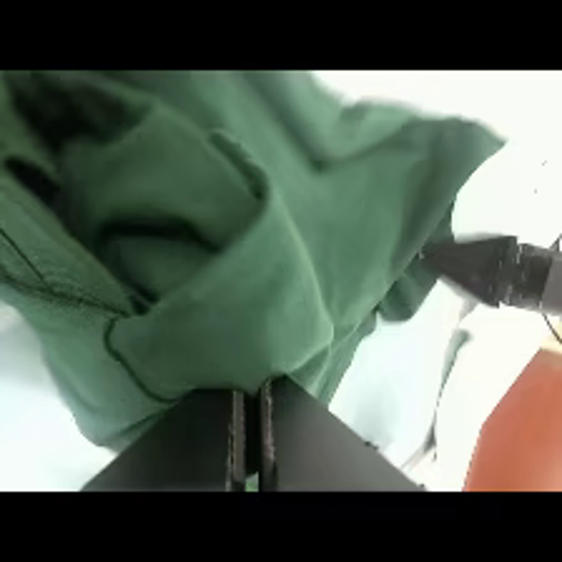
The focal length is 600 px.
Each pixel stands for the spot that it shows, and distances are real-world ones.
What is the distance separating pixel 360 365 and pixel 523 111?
16.97 inches

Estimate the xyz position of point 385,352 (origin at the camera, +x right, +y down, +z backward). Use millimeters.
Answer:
(117, 59, -572)

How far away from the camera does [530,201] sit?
2.970 feet

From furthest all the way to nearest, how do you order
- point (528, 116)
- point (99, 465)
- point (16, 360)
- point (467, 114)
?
1. point (528, 116)
2. point (467, 114)
3. point (99, 465)
4. point (16, 360)

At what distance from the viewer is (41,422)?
0.257 metres

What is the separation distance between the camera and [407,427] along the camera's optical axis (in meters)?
0.688

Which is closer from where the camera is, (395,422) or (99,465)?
(99,465)

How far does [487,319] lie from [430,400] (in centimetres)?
20.1

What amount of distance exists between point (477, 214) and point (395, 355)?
0.714 feet

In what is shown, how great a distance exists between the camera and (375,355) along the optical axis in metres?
0.554

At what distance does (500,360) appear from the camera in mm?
997

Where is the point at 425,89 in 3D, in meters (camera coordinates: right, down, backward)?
(0.134, -0.166, -0.494)

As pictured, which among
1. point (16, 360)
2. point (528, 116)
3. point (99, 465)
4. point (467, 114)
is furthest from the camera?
point (528, 116)

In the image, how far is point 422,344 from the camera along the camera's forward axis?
65.9 centimetres

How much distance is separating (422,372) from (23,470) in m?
0.514

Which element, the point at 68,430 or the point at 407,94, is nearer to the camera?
the point at 68,430

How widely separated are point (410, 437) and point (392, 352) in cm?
17.0

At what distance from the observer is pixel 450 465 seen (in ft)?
2.668

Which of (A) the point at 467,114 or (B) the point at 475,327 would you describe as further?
(B) the point at 475,327

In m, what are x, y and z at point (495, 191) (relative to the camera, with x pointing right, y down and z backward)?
(0.287, -0.122, -0.740)

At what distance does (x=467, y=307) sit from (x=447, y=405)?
133 mm

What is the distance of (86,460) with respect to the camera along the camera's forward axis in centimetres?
28.4

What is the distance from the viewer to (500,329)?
0.943 m
